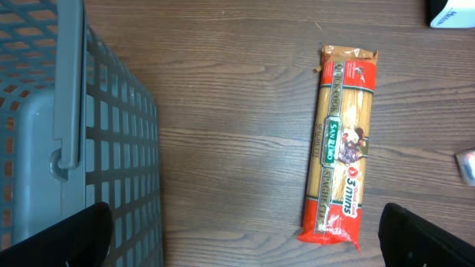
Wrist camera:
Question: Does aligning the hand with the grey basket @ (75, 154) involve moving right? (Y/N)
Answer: N

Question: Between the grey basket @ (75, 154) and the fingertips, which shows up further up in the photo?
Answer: the grey basket @ (75, 154)

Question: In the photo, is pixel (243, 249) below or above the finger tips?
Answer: below

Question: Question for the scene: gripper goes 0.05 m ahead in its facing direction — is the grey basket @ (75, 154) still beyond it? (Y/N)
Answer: Y

